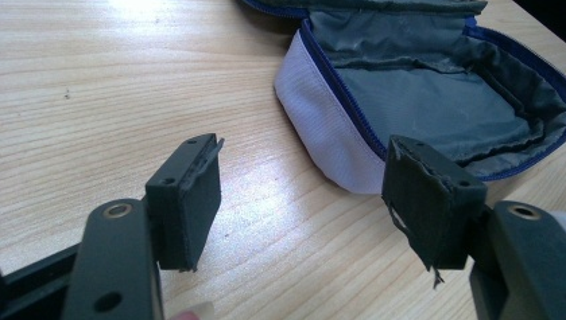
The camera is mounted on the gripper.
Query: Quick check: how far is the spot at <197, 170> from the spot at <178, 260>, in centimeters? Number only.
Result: 2.4
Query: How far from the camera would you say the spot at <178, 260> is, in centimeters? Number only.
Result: 7.5
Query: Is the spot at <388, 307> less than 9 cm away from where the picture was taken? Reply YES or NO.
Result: NO.
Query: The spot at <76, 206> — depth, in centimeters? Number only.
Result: 11.7
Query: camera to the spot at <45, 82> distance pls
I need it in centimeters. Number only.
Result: 14.2
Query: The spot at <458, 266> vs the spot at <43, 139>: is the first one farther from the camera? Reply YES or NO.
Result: NO.
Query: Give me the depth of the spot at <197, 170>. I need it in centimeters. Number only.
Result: 8.1
